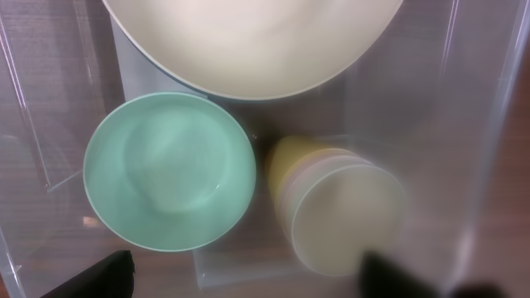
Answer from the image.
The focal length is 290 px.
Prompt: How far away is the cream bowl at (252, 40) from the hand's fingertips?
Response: 20.4 centimetres

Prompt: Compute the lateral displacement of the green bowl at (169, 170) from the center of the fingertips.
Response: Left 7.5 centimetres

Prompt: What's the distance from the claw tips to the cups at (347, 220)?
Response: 11.5 centimetres

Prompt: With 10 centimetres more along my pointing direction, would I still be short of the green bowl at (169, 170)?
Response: Yes

